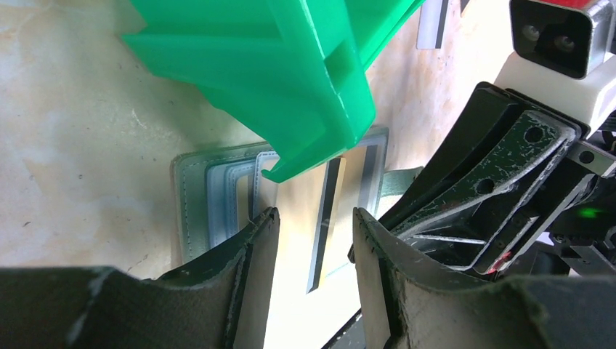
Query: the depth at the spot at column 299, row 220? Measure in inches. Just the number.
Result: 7.4
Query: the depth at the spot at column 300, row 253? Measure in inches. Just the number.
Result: 7.8
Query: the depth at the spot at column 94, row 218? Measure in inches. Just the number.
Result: 4.1
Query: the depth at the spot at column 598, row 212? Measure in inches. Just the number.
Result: 8.8
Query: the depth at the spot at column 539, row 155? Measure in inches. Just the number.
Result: 5.8
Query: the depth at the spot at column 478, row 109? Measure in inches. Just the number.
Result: 6.7
